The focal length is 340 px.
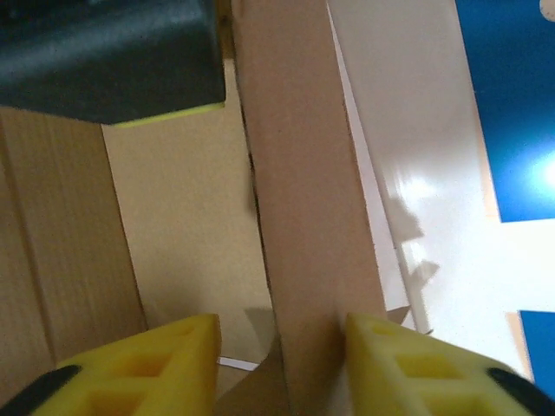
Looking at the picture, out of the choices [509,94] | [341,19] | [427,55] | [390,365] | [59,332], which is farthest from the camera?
[341,19]

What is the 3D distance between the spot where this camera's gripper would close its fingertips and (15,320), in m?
0.131

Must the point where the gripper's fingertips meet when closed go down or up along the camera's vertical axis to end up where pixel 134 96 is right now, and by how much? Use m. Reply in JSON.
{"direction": "up", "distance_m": 0.058}

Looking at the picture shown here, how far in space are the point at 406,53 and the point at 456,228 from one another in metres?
0.243

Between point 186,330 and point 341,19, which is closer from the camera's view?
point 186,330

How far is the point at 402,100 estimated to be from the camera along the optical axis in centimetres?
45.3

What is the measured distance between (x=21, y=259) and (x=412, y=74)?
1.477 feet

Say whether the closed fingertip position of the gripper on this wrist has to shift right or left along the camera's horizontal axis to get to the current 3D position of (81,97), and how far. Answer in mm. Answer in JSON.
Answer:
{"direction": "left", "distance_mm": 42}

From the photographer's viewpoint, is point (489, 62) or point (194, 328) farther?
point (489, 62)

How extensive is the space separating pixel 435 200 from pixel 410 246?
0.083 meters

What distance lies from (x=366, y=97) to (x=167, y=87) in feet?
1.488

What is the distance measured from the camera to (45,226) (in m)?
0.164

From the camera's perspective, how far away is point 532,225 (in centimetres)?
41.3

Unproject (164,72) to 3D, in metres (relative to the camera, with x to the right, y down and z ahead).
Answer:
(-0.021, -0.026, 0.064)

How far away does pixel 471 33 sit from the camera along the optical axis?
1.266ft

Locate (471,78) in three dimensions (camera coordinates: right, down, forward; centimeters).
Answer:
(23.2, -15.4, 40.0)

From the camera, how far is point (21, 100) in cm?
7.0

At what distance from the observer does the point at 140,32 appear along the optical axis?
2.16 inches

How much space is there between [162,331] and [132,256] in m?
0.139

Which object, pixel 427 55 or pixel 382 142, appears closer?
pixel 427 55

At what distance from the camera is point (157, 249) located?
20.0 cm

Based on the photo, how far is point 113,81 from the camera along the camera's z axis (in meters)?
0.065

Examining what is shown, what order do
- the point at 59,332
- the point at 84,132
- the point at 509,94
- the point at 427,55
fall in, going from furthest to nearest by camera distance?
the point at 427,55
the point at 509,94
the point at 84,132
the point at 59,332

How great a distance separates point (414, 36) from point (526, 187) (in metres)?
0.229

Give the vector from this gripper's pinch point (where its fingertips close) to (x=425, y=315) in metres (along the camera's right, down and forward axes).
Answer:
(0.236, 0.136, 0.443)

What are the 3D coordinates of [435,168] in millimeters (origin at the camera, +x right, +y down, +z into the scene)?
(216, -53, 457)

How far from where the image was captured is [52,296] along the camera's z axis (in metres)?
0.163
